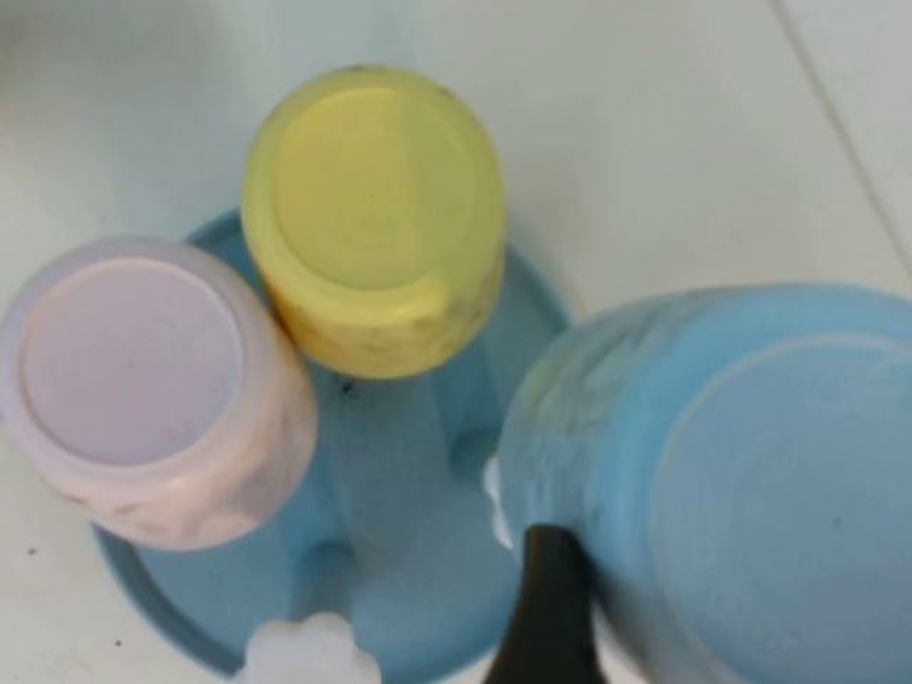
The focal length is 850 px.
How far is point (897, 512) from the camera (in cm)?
10.4
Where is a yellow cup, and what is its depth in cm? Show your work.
Pixel: (372, 207)
Edges: (366, 67), (381, 376)
Size in pixels = √((381 - 366)² + (376 - 67)²) = 309 px
True size ≈ 7.7 cm
Depth = focal length · true size / size in pixels = 850 · 7.7 / 309 = 21.2 cm
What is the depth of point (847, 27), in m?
0.345
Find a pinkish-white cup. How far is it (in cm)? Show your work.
Pixel: (157, 395)
Edges: (53, 488), (257, 299)
Size in pixels = √((257 - 53)² + (488 - 299)²) = 278 px
True size ≈ 5.9 cm
Depth = focal length · true size / size in pixels = 850 · 5.9 / 278 = 18.0 cm
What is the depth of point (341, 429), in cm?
33.3
